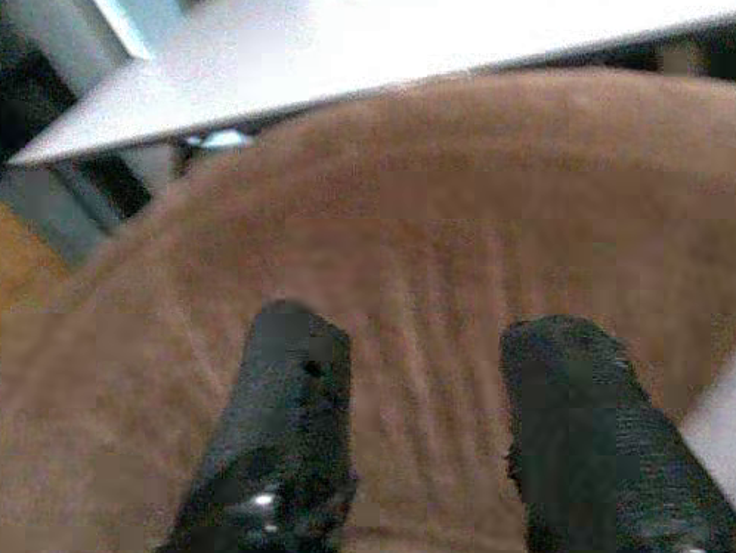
Of the spot at [504, 272] and the spot at [182, 321], the camera is farther from the spot at [182, 321].
The distance from the camera to the spot at [158, 484] is fifty-four centimetres.
The spot at [74, 321] is at a depth of fifty-four centimetres.
From where the picture was taken, the spot at [723, 114] is about thirty-five centimetres away.
The spot at [318, 286] and the spot at [158, 484] sit about twenty-five centimetres from each other.
The camera sees the spot at [318, 286] at a depth of forty-seven centimetres.
Looking through the camera, the spot at [634, 290] is about thirty-five centimetres away.
Between the spot at [723, 114] and the spot at [182, 321], the distance is forty-three centimetres.
